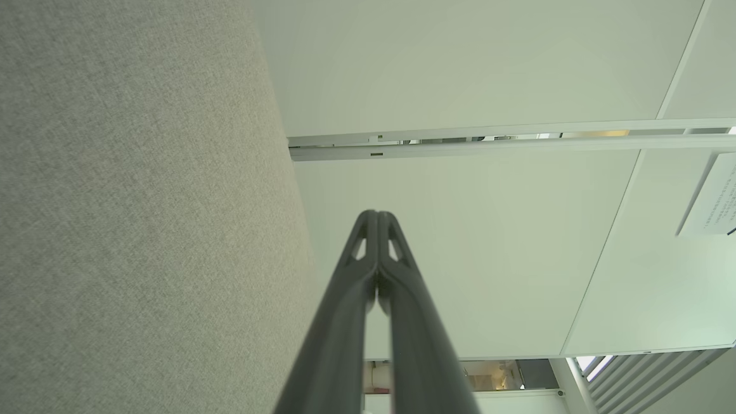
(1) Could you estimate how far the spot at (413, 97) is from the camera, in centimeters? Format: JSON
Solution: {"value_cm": 77.1}
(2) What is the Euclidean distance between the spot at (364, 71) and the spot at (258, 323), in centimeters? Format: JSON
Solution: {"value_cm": 62.8}
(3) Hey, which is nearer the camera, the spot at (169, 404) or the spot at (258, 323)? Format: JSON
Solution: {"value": "spot at (169, 404)"}
